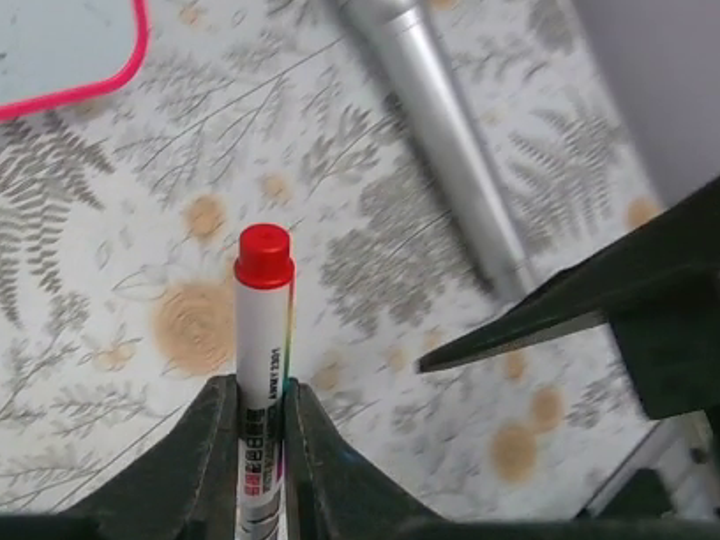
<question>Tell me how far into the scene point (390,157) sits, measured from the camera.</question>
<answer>41.7 centimetres</answer>
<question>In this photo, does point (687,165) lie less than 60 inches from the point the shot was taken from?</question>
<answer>Yes</answer>
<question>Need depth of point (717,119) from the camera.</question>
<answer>55.6 centimetres</answer>
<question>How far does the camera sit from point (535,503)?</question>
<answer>44.1 centimetres</answer>
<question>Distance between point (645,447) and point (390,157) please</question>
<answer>28.0 centimetres</answer>
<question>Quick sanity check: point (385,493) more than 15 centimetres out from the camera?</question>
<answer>No</answer>
